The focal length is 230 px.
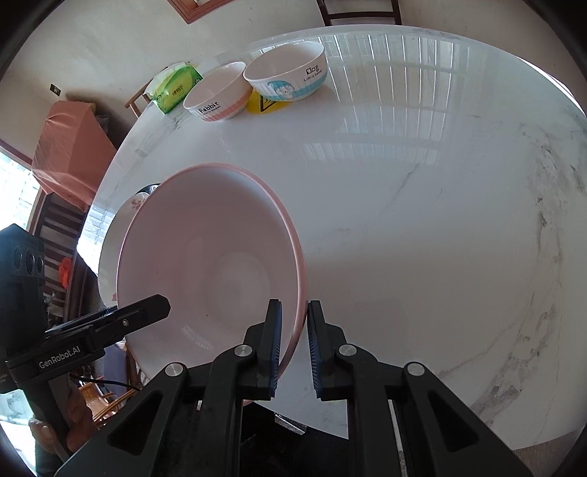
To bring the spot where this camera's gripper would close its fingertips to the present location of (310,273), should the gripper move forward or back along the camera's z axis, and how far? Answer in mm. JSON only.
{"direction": "forward", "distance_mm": 61}

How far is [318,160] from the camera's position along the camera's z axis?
0.221 metres

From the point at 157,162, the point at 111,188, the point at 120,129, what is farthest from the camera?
the point at 120,129

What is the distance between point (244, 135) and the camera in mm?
277

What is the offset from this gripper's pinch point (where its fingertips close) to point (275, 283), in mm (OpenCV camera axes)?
(-13, -13, 23)

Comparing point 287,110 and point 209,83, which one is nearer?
point 287,110

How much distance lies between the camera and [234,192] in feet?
0.464

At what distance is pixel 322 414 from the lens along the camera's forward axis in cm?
15.1

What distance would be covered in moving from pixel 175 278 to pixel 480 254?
0.849 ft

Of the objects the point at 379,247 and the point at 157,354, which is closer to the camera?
the point at 157,354

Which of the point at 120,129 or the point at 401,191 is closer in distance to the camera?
the point at 401,191

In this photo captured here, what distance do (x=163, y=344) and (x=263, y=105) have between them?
32.8cm

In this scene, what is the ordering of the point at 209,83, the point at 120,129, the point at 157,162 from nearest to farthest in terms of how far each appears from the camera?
1. the point at 209,83
2. the point at 157,162
3. the point at 120,129

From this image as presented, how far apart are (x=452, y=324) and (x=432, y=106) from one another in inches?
9.52

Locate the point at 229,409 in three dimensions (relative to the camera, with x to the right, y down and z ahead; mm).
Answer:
(-18, 45, 50)

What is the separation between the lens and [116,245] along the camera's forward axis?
0.283m

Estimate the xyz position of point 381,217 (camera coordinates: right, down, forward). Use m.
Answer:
(0.076, -0.028, 0.183)

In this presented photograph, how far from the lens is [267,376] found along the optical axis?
0.068 m

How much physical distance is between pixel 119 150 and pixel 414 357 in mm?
859

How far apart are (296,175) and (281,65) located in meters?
0.203

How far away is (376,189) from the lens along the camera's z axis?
191 millimetres

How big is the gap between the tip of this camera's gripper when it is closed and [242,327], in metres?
0.055

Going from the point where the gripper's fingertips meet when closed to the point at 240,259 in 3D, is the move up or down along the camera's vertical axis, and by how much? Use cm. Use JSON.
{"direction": "up", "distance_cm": 2.8}

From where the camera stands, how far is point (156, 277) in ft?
0.527

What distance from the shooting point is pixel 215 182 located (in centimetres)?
14.1

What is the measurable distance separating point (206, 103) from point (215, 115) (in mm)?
28

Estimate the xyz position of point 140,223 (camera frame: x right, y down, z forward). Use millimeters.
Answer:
(-117, -20, 145)
